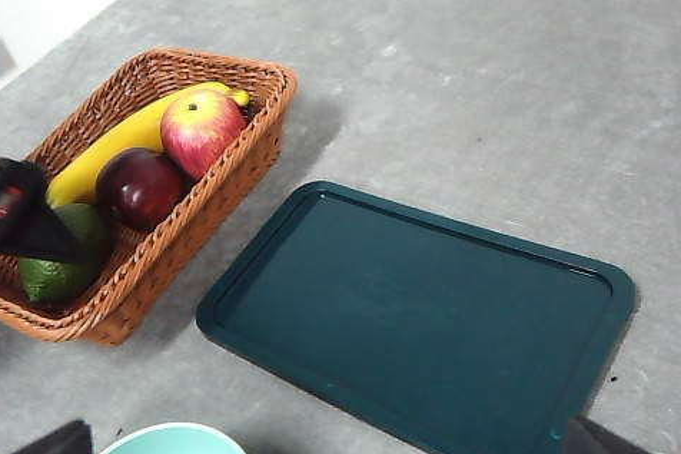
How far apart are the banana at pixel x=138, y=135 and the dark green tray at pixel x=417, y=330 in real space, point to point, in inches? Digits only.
11.7

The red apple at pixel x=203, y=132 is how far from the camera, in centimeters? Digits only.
49.9

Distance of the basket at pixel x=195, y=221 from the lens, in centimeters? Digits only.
48.4

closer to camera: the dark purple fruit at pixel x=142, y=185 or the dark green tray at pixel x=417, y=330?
dark green tray

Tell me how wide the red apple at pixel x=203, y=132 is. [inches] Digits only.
2.6

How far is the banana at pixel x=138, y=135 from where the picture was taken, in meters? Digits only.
0.548

